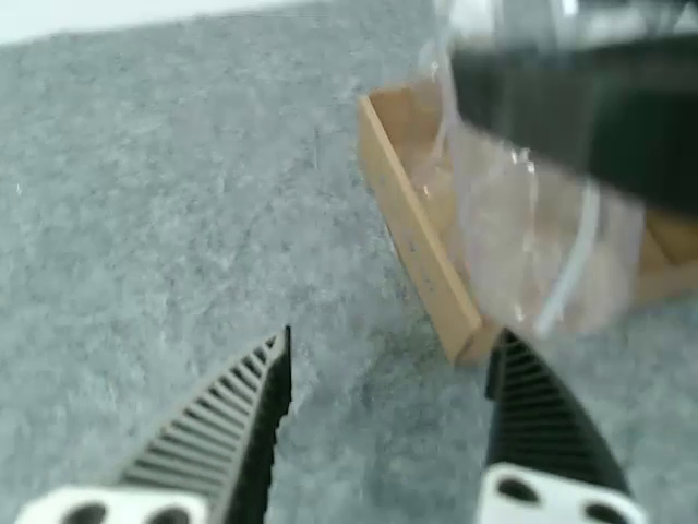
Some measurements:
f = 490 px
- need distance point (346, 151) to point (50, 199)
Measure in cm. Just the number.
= 17.8
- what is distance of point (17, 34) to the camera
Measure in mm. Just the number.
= 353
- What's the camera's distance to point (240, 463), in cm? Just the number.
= 8.3
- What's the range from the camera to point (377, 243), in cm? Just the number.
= 26.8
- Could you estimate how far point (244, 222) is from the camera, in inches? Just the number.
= 10.9
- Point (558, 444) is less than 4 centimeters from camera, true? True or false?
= False.
